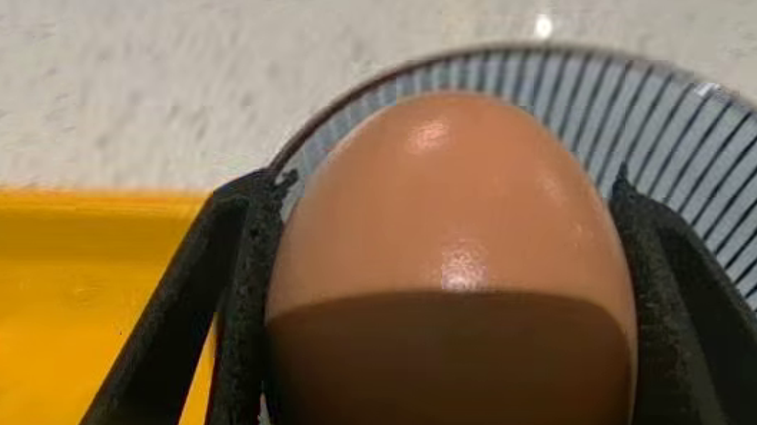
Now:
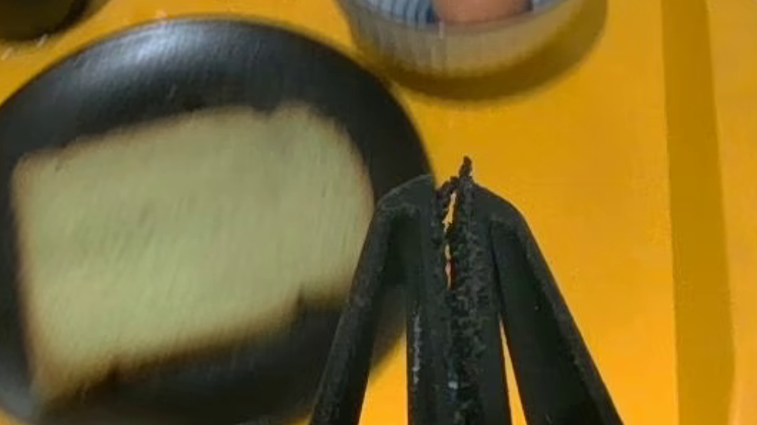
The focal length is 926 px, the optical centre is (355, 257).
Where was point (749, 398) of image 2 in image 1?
out of view
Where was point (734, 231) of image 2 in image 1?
out of view
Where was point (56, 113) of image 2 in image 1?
out of view
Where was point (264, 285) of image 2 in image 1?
out of view
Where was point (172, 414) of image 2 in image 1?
out of view
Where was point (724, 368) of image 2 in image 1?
out of view
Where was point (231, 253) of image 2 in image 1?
out of view
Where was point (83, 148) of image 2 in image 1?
out of view
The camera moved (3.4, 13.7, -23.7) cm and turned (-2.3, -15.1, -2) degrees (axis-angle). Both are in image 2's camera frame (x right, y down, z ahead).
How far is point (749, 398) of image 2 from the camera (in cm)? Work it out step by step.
Same point in image 1: out of view, so can't triangulate
Depth by eye: about 27.6 cm
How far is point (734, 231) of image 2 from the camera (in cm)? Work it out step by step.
Same point in image 1: out of view, so can't triangulate
Depth by eye: about 30.4 cm
